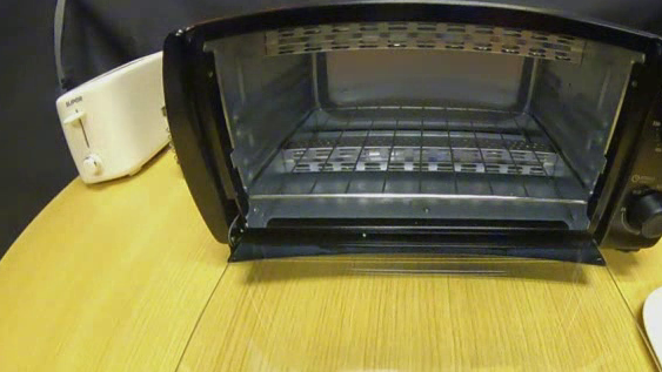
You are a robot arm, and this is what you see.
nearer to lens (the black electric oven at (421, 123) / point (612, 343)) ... point (612, 343)
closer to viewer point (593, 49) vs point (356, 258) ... point (593, 49)
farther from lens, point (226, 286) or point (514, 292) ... point (226, 286)
